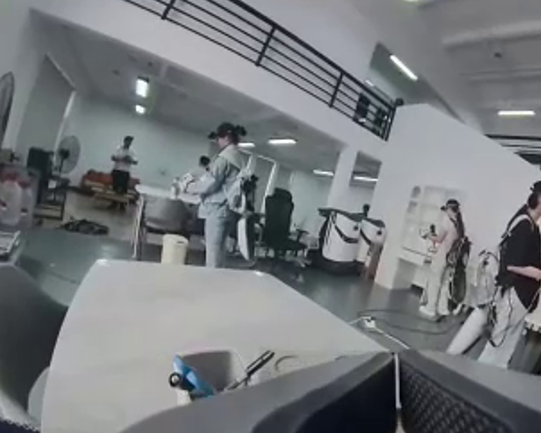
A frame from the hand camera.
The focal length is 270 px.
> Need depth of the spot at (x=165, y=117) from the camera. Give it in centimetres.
The spot at (x=165, y=117) sits about 709.9 centimetres away.
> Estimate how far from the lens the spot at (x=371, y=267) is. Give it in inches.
Around 167.9 inches.
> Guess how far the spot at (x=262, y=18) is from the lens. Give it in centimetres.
Estimated at 381.7 centimetres.
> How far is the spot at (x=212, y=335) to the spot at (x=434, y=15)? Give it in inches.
Close to 280.6 inches.
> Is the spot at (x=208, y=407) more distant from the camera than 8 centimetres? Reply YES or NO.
YES
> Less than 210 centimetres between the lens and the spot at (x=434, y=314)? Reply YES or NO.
NO
